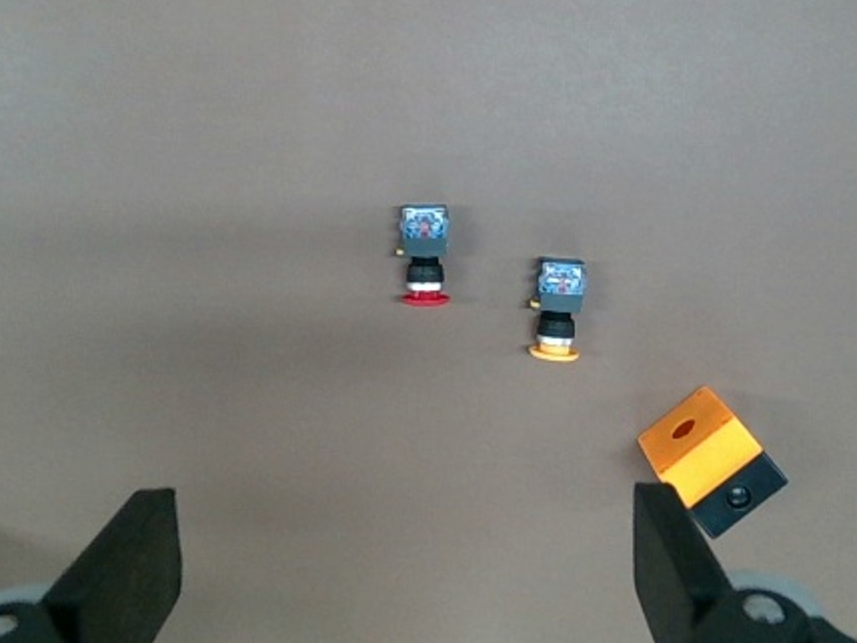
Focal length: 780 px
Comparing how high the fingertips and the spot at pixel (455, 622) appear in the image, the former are higher.
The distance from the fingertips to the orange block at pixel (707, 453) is 45.0cm.
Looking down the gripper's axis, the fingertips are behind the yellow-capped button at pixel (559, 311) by 43.3cm.
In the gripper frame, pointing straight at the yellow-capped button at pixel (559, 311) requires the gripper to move down.
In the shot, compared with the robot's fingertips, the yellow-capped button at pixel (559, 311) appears higher.
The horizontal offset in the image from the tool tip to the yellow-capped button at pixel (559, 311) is 9.4cm to the right.
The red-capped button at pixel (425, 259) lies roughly 43.5cm from the fingertips.
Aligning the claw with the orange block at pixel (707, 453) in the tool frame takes 19.5cm to the right and 15.5cm down.
